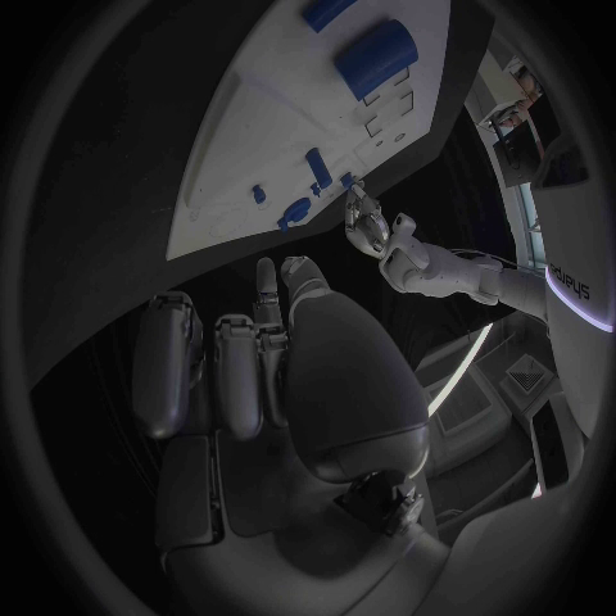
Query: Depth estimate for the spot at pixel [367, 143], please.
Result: 8 inches
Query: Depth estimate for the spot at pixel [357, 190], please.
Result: 12 inches
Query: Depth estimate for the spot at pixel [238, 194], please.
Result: 7 inches
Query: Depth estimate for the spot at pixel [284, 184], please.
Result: 8 inches
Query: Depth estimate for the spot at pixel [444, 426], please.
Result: 60 inches
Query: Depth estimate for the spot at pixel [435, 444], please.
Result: 59 inches
